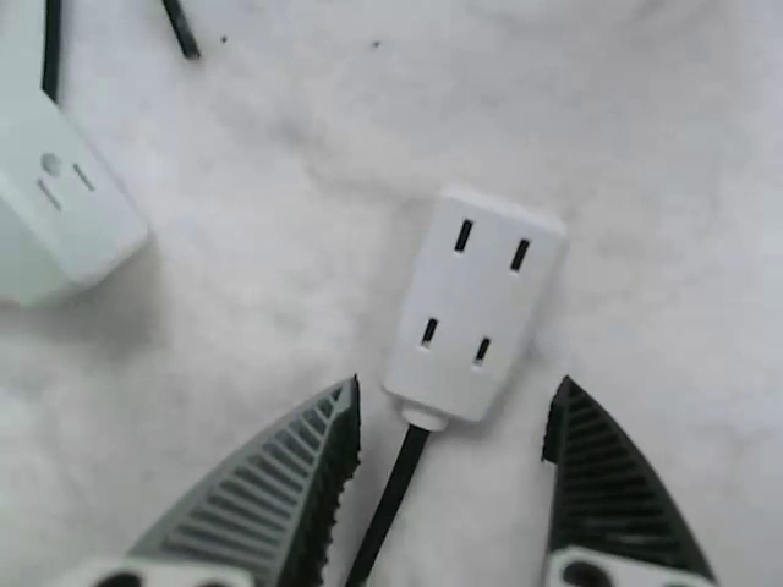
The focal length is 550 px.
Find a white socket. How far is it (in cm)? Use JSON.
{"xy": [470, 306], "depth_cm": 12.0}
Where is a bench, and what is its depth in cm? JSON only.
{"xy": [649, 110], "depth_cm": 12.4}
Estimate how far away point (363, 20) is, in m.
0.128
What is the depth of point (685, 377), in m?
0.134
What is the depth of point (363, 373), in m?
0.146
